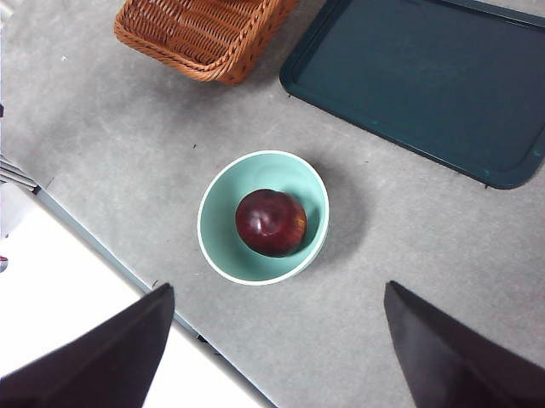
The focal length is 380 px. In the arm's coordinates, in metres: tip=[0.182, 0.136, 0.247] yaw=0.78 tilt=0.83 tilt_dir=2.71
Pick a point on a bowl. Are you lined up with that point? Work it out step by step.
Bowl: pixel (223, 246)
Going straight down, the gripper lands at: (376, 337)
Gap right in the picture ≈ -0.123 m
Gap up in the picture ≈ 0.077 m
Picture right, in the arm's axes = (cos(yaw), sin(yaw)) = (cos(0.78), sin(0.78)) = (0.711, 0.703)
Picture up, in the arm's axes = (-sin(yaw), cos(yaw)) = (-0.703, 0.711)
Move = gap right × picture right + gap up × picture up = -0.123 × (0.711, 0.703) + 0.077 × (-0.703, 0.711) = (-0.142, -0.032) m
New position = tip + move = (0.182, 0.136) + (-0.142, -0.032) = (0.040, 0.104) m
Length of the move = √((-0.142)² + (-0.032)²) = 0.146 m
Lined up (within 0.02 m)? 0.146 ≥ 0.02, so no
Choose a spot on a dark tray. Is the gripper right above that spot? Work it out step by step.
Dark tray: pixel (426, 85)
Going straight down, the gripper lands at: (376, 337)
Gap right in the picture ≈ 0.069 m
Gap up in the picture ≈ 0.226 m
Picture right, in the arm's axes = (cos(yaw), sin(yaw)) = (cos(0.78), sin(0.78)) = (0.711, 0.703)
Picture up, in the arm's axes = (-sin(yaw), cos(yaw)) = (-0.703, 0.711)
Move = gap right × picture right + gap up × picture up = 0.069 × (0.711, 0.703) + 0.226 × (-0.703, 0.711) = (-0.110, 0.209) m
New position = tip + move = (0.182, 0.136) + (-0.110, 0.209) = (0.072, 0.345) m
Length of the move = √((-0.110)² + 0.209²) = 0.236 m
Lined up (within 0.02 m)? 0.236 ≥ 0.02, so no
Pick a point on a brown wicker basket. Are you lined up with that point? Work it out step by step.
Brown wicker basket: pixel (200, 35)
Going straight down, the gripper lands at: (376, 337)
Gap right in the picture ≈ -0.179 m
Gap up in the picture ≈ 0.357 m
Picture right, in the arm's axes = (cos(yaw), sin(yaw)) = (cos(0.78), sin(0.78)) = (0.711, 0.703)
Picture up, in the arm's axes = (-sin(yaw), cos(yaw)) = (-0.703, 0.711)
Move = gap right × picture right + gap up × picture up = -0.179 × (0.711, 0.703) + 0.357 × (-0.703, 0.711) = (-0.378, 0.128) m
New position = tip + move = (0.182, 0.136) + (-0.378, 0.128) = (-0.196, 0.264) m
Length of the move = √((-0.378)² + 0.128²) = 0.399 m
Lined up (within 0.02 m)? 0.399 ≥ 0.02, so no
